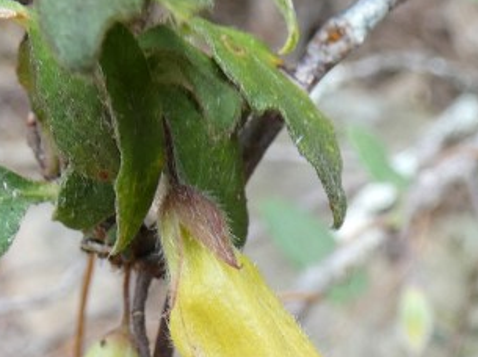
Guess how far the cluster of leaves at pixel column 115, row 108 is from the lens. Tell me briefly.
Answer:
Close to 11 centimetres.
